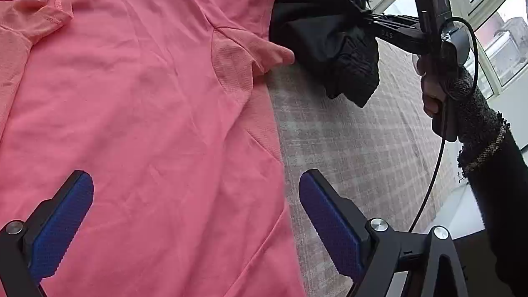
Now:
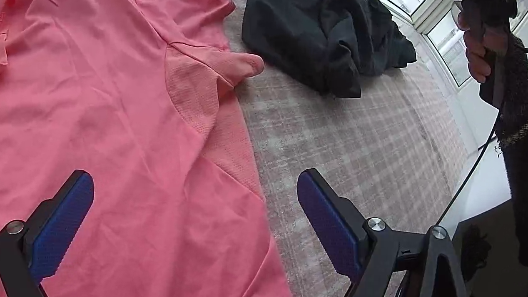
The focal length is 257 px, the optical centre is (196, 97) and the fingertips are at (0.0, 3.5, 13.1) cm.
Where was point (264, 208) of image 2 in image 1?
[283, 173]
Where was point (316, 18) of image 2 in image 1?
[334, 31]
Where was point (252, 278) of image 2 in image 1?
[268, 232]
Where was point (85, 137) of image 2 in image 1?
[143, 90]
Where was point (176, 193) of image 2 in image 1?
[215, 148]
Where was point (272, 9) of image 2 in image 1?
[297, 15]
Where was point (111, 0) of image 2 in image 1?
out of view
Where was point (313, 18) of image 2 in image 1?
[331, 30]
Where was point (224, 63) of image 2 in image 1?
[260, 51]
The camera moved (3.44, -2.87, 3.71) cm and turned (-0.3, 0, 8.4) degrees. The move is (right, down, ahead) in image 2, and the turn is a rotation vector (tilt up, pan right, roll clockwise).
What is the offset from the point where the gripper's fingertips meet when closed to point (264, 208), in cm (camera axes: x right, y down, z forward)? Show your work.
In image 1: (283, 173)
Lens distortion: too large to triangulate
Depth by eye: about 17.7 cm
Right of the camera: about 5.1 cm
Down from the camera: about 8.4 cm
Offset = (right, down, depth) - fingertips = (5.1, 8.4, 17.7) - (0.0, 3.5, 13.1) = (5.1, 4.9, 4.6) cm
If I closed now, would that point be between the fingertips? no
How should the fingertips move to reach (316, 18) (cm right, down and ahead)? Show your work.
In image 1: (334, 31)
Lens distortion: too large to triangulate
Depth by eye: about 28.3 cm
Right of the camera: about 14.8 cm
Down from the camera: about -9.7 cm
Offset = (right, down, depth) - fingertips = (14.8, -9.7, 28.3) - (0.0, 3.5, 13.1) = (14.8, -13.2, 15.2) cm
If I closed now, would that point be between the fingertips? no
